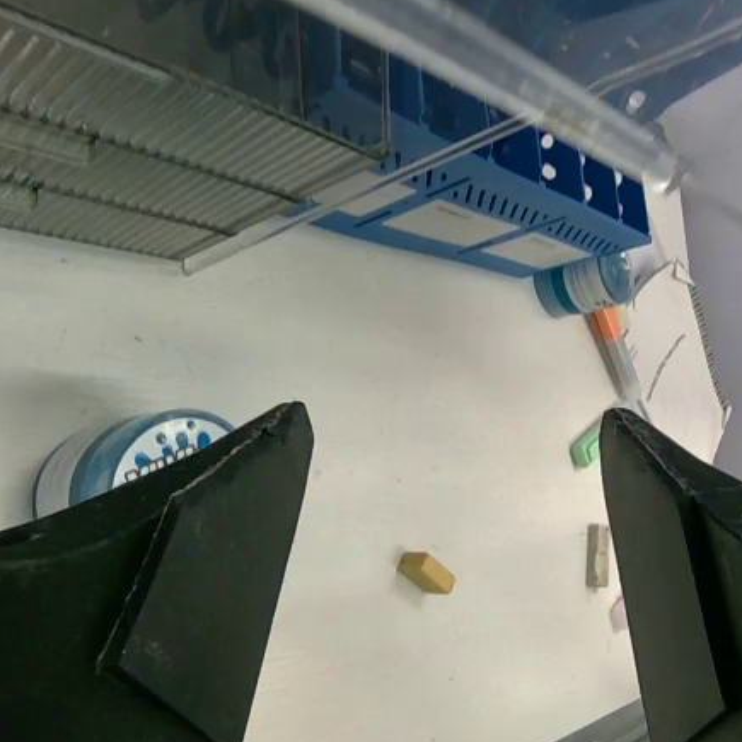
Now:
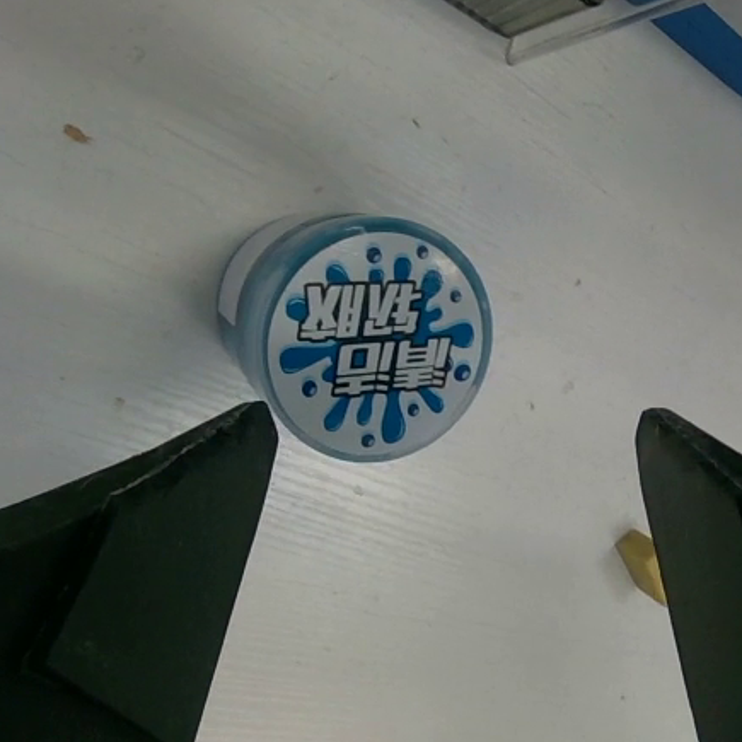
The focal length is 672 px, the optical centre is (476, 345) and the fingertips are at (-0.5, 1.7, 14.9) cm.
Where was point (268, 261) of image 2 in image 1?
[88, 471]
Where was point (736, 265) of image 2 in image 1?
[397, 345]
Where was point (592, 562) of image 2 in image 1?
[385, 589]
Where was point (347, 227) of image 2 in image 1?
[138, 428]
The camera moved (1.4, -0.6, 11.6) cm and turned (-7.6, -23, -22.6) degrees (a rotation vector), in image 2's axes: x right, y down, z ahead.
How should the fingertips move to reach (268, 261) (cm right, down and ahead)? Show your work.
In image 1: (88, 471)
Lens distortion: small
With the camera's turn undone = (88, 471) rotated by (7.6, 23, 22.6) degrees = (390, 283)
Parallax in x = 390 - 268 = 122 px
Pixels from centre = 390 - 476 = -86 px
Depth = (focal length · move right - pixels from centre · move ahead) / parallax = (672 · 1.4 - (-86) · 11.6) / 122 = (940.8 - (-997.6)) / 122 = 1938.4 / 122 = 15.9 cm
Right of the camera = (x - centre x) · depth / focal length = (268 - 476) · 15.9 / 672 = -4.9 cm
Down from the camera = (y - centre y) · depth / focal length = (261 - 345) · 15.9 / 672 = -2.0 cm
Offset = (right, down, depth) - fingertips = (-4.9, -2.0, 15.9) - (-0.5, 1.7, 14.9) = (-4.4, -3.7, 1.0) cm
Would closing now pinch that exact spot? no
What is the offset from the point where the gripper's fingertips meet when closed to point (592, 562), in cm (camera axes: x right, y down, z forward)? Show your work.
In image 1: (385, 589)
Lens distortion: small
With the camera's turn undone = (385, 589) rotated by (7.6, 23, 22.6) degrees = (583, 494)
Parallax in y = 494 - 562 = -68 px
Pixels from centre = 494 - 345 = 149 px
Depth = (focal length · move down - pixels from centre · move ahead) / parallax = (672 · (-0.6) - 149 · 11.6) / (-68) = (-403.2 - 1728.4) / (-68) = -2131.6 / (-68) = 31.3 cm
Right of the camera = (x - centre x) · depth / focal length = (592 - 476) · 31.3 / 672 = 5.4 cm
Down from the camera = (y - centre y) · depth / focal length = (562 - 345) · 31.3 / 672 = 10.1 cm
Offset = (right, down, depth) - fingertips = (5.4, 10.1, 31.3) - (-0.5, 1.7, 14.9) = (5.9, 8.4, 16.4) cm
Would closing now pinch that exact spot? no
